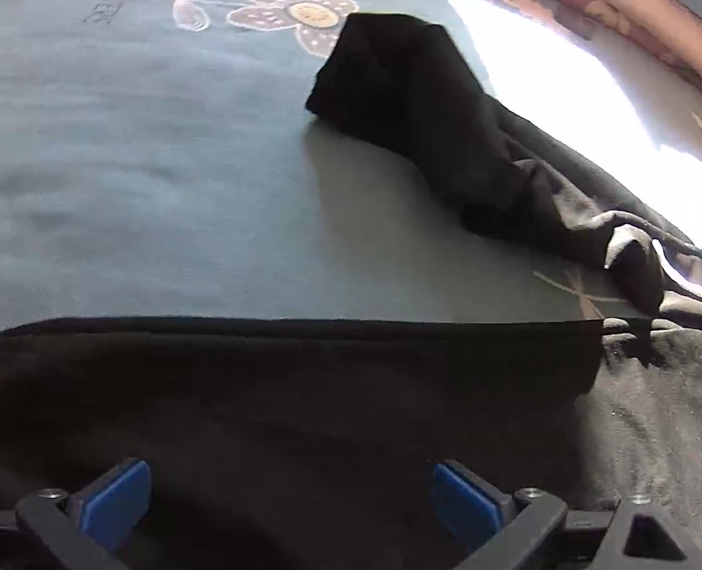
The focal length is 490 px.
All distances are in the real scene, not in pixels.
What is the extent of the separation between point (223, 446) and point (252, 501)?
0.100 feet

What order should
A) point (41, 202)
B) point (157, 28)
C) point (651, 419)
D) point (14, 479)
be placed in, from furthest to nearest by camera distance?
1. point (157, 28)
2. point (651, 419)
3. point (41, 202)
4. point (14, 479)

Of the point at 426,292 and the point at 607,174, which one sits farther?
the point at 607,174

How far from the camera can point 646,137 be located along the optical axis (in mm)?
583

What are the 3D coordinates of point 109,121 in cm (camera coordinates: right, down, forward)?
(-17.3, -12.7, 32.1)

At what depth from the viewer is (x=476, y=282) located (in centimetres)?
32.5

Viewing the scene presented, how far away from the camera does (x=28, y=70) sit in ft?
1.100

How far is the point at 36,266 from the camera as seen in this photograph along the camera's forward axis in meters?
0.246

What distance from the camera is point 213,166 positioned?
32.1 cm

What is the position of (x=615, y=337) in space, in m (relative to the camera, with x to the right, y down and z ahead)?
(0.197, 0.032, 0.328)

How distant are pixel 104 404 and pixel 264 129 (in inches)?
9.07

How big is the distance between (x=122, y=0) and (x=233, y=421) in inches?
18.14

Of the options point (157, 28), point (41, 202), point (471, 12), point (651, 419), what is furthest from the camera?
point (471, 12)

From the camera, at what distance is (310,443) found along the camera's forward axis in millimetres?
237

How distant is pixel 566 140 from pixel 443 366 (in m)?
0.338

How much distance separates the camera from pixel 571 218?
12.51 inches

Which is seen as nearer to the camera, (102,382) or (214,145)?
(102,382)

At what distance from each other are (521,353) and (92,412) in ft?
0.820

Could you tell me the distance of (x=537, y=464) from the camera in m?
0.267

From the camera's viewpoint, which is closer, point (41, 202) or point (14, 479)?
point (14, 479)

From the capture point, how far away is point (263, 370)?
9.72 inches

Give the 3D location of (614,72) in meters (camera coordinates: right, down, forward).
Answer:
(0.447, -0.366, 0.691)

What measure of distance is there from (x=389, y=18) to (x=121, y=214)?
22.9cm
